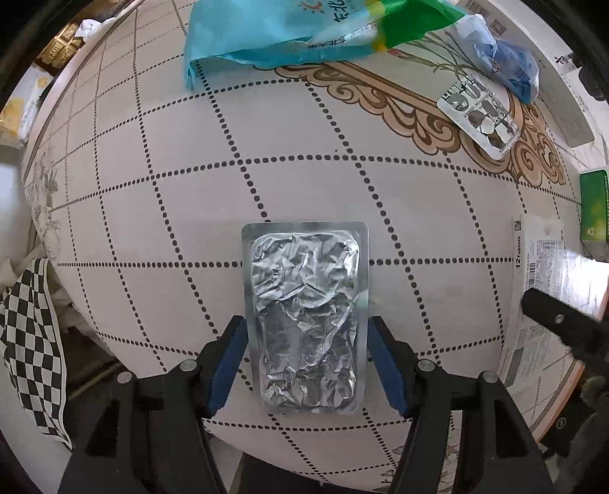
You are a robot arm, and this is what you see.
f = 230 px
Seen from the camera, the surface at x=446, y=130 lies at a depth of 10.8 cm.
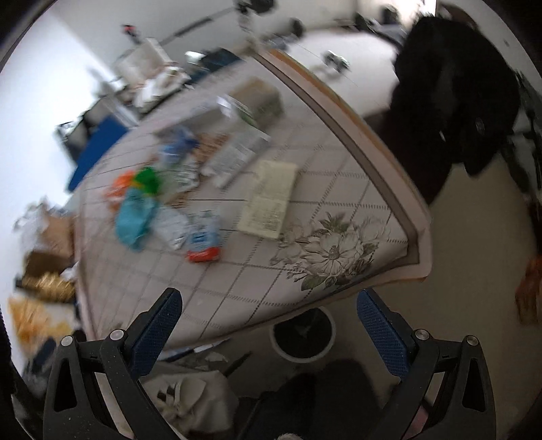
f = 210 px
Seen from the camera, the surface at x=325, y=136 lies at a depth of 37.3 cm.
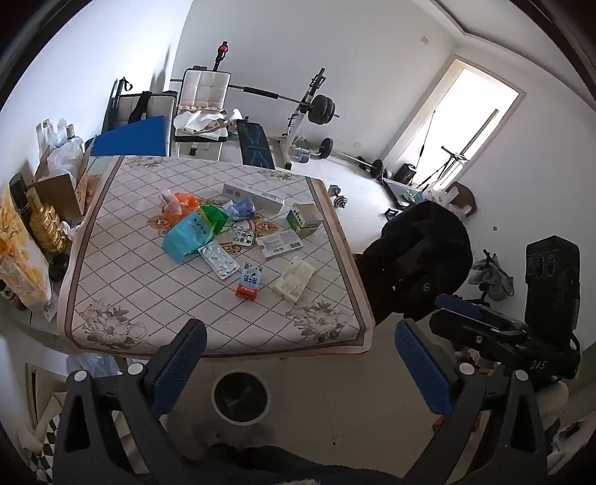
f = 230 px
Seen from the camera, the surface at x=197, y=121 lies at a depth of 136.7 cm.
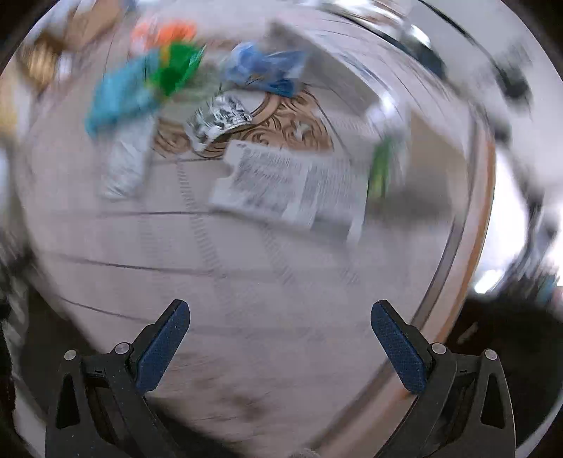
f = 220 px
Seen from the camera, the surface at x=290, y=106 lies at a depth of 22.2 cm.
